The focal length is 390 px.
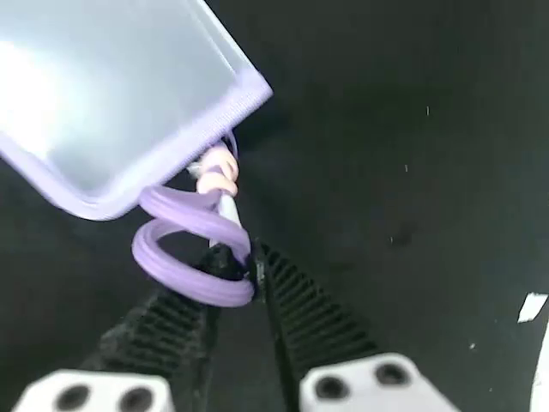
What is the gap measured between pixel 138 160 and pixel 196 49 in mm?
68

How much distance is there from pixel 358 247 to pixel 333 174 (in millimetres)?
55

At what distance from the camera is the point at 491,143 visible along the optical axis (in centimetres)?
26.3

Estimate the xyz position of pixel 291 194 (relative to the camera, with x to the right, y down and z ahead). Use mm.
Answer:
(13, -4, 241)

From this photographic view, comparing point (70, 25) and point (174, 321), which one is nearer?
point (174, 321)

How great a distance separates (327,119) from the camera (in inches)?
9.20

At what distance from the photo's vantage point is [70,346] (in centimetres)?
23.8

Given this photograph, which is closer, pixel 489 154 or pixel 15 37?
pixel 15 37

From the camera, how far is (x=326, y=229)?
0.833 ft

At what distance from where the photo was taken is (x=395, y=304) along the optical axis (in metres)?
0.284

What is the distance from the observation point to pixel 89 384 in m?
0.075

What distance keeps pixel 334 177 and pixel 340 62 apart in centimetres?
6.8

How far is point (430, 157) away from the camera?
0.841 ft

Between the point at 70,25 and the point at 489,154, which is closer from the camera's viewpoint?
the point at 70,25

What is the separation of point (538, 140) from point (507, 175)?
32 mm

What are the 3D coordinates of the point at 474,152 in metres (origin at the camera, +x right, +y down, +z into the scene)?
(0.137, -0.032, 0.262)

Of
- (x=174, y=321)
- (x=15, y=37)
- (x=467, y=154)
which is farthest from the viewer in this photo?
(x=467, y=154)

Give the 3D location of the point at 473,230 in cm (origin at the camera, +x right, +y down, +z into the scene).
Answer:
(14.7, 2.1, 28.1)

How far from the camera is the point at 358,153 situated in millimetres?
244

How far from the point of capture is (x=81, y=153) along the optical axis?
20.9 centimetres

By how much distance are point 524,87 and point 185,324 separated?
10.62 inches

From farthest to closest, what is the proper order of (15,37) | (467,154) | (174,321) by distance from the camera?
1. (467,154)
2. (15,37)
3. (174,321)

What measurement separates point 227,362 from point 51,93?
0.196m
